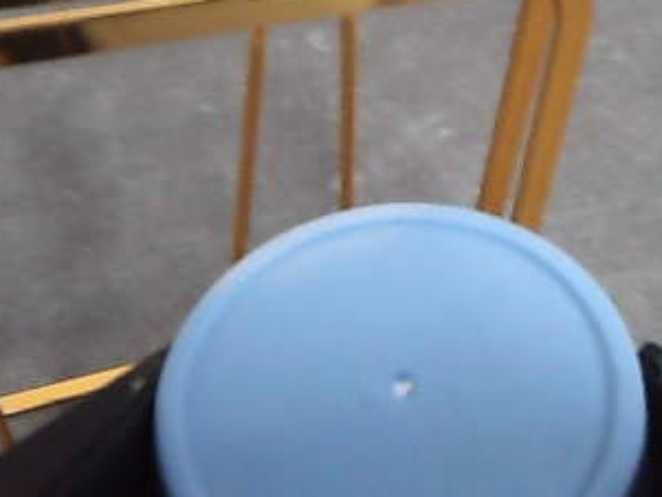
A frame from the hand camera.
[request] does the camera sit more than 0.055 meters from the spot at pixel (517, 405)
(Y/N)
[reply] Y.
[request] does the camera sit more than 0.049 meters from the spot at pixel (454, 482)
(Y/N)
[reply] Y.
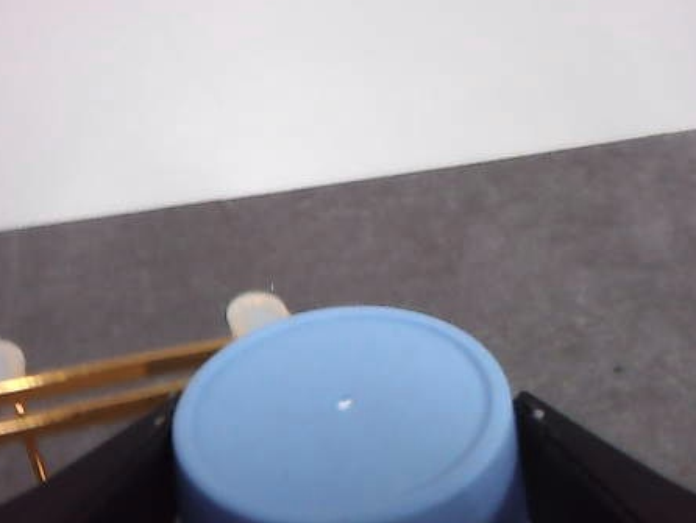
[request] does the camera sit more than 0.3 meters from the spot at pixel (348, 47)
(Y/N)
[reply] Y.
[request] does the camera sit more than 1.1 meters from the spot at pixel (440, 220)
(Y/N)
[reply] N.
